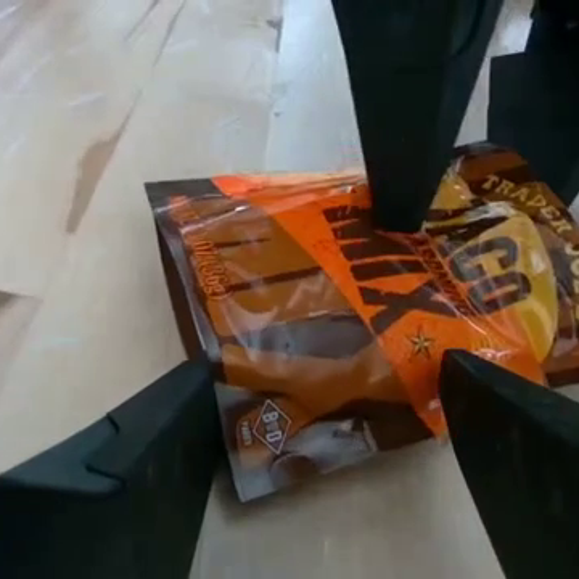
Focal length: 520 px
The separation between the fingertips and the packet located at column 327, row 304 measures 1.7 cm.
